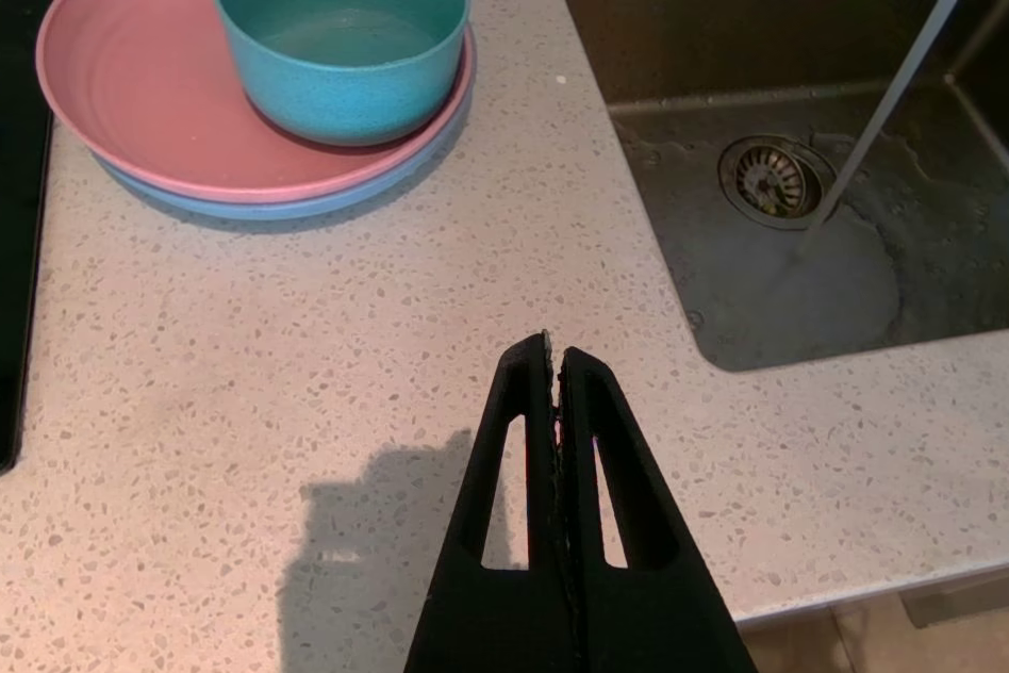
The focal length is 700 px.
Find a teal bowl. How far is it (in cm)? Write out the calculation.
Position in the image: (320, 78)
Edge pixels: (238, 72), (456, 72)
Size in pixels = 456 - 238 = 218 px
True size ≈ 9.6 cm
Distance from the camera = focal length × true size / size in pixels = 700 × 9.6 / 218 = 30.8 cm
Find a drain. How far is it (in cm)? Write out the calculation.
Position in the image: (774, 171)
Edge pixels: (724, 152), (818, 205)
Size in pixels = √((818 - 724)² + (205 - 152)²) = 108 px
True size ≈ 10.4 cm
Distance from the camera = focal length × true size / size in pixels = 700 × 10.4 / 108 = 67.4 cm
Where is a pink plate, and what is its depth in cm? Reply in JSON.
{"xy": [141, 83], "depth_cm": 34.3}
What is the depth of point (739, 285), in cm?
63.8
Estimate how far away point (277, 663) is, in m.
0.25
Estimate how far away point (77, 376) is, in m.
0.29
